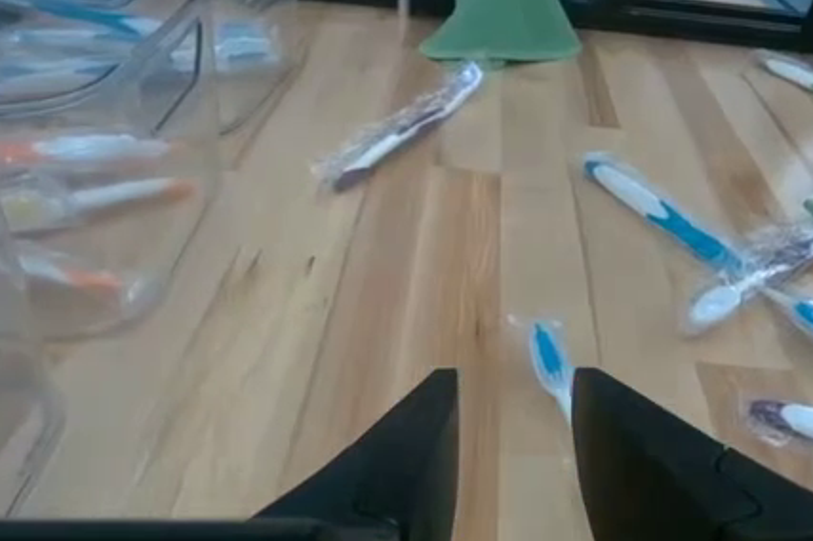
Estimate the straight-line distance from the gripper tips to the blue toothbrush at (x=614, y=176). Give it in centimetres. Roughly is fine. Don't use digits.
thirty centimetres

